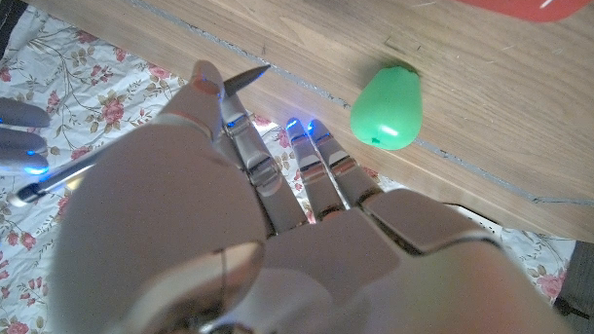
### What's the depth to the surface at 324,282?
55 millimetres

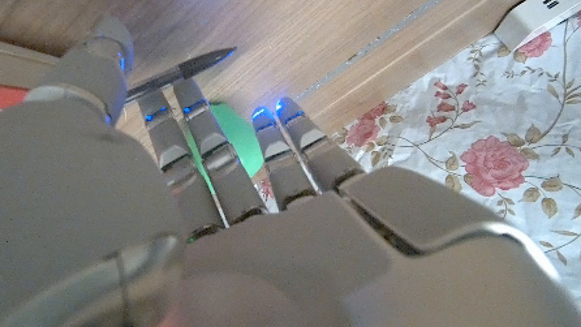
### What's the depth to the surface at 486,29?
520 millimetres

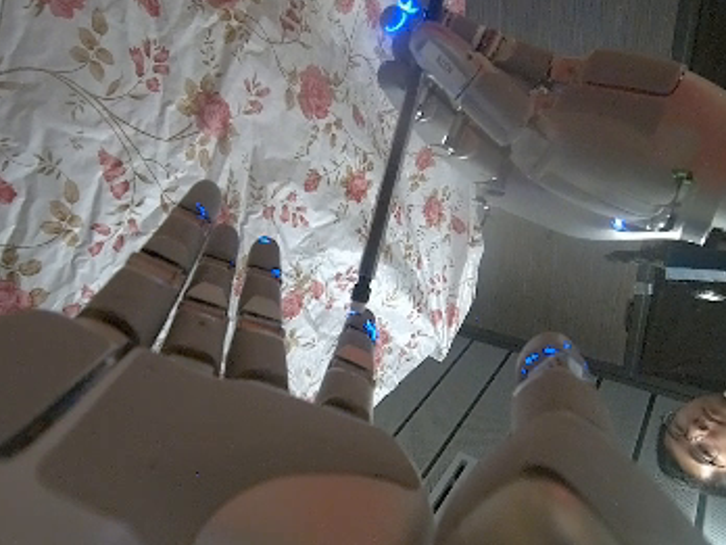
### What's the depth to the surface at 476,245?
1288 millimetres

